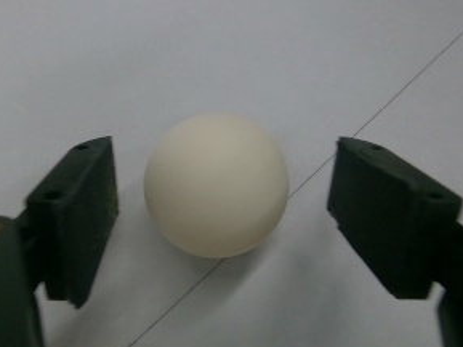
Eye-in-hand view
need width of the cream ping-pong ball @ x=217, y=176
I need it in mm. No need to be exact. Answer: 37 mm.
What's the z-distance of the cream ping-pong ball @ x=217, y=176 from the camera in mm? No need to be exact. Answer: 83 mm.
